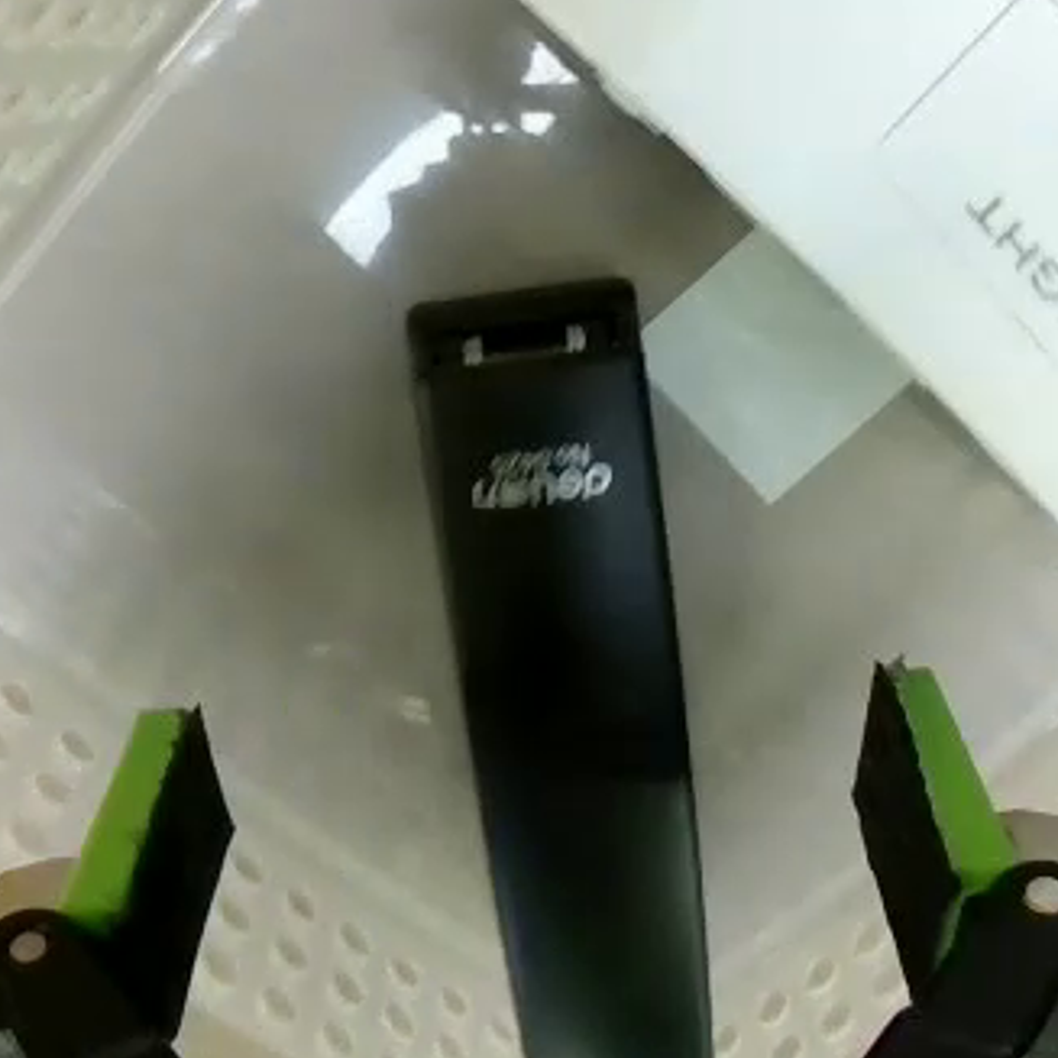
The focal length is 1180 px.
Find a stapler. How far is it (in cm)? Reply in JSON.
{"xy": [571, 713], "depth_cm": 15.4}
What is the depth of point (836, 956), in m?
0.193
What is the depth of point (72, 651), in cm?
18.9
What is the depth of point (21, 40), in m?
0.118
